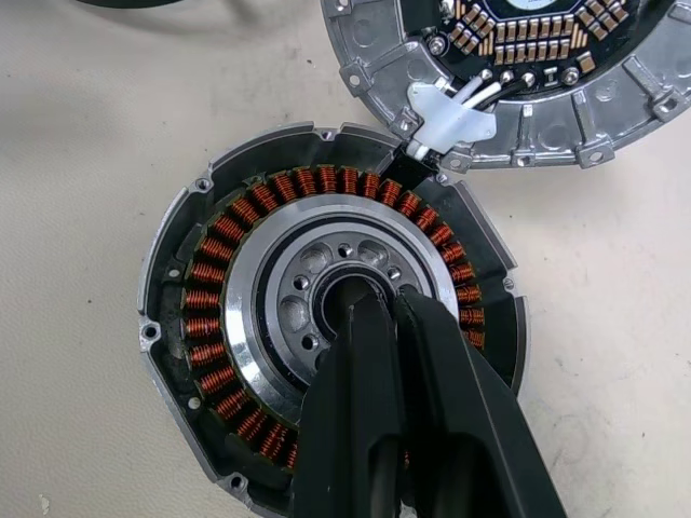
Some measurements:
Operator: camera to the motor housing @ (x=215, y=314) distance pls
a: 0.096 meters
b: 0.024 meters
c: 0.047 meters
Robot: a
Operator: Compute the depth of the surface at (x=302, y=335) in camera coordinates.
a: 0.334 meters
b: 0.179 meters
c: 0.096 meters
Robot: c
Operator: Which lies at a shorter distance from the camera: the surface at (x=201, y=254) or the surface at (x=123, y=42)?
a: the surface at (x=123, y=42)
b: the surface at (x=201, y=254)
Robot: b
